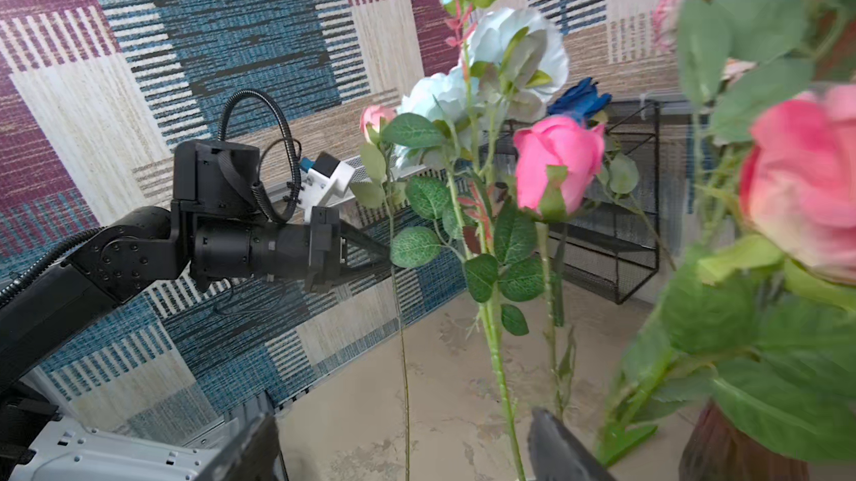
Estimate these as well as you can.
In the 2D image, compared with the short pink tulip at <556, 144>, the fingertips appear lower.
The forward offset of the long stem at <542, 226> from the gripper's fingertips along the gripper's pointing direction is 14 centimetres.
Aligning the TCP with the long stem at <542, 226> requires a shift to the right.
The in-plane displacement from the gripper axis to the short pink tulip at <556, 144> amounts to 9 centimetres to the right and 5 centimetres up.
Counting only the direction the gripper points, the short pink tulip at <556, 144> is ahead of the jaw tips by 14 centimetres.
